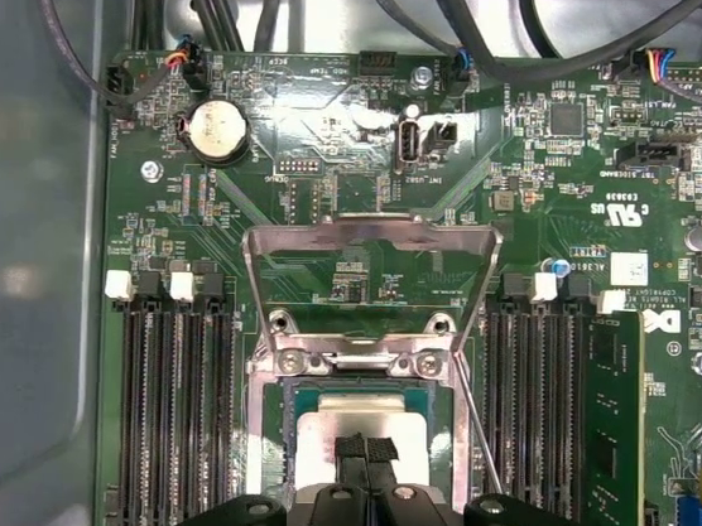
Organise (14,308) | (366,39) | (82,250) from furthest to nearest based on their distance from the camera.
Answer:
(366,39)
(82,250)
(14,308)

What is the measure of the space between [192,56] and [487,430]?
16.1 centimetres

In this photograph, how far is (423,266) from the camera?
176 millimetres

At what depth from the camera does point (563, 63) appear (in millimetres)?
173

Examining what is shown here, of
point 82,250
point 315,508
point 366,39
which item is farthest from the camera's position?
point 366,39

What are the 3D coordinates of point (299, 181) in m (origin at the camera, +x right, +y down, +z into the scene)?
(-0.018, -0.029, 0.177)

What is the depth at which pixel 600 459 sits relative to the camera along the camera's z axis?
16.0 centimetres

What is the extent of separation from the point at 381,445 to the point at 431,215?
0.079m

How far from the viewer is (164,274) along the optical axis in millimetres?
173

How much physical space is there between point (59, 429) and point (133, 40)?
143mm

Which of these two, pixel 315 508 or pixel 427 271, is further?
pixel 427 271

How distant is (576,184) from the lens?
0.179m

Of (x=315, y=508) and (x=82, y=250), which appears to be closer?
(x=315, y=508)

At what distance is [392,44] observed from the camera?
0.193 metres

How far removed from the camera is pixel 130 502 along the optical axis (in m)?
0.168

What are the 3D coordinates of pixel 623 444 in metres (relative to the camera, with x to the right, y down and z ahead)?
(0.081, 0.054, 0.149)

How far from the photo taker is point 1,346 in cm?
12.4

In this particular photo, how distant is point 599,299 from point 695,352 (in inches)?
1.96

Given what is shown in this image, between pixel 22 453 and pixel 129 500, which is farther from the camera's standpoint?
pixel 129 500

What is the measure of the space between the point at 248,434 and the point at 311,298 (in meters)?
0.052

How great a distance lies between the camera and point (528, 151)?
0.589 feet

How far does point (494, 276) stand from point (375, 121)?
6.9cm

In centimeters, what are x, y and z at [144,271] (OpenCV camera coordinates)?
(-6.6, 0.3, 15.8)
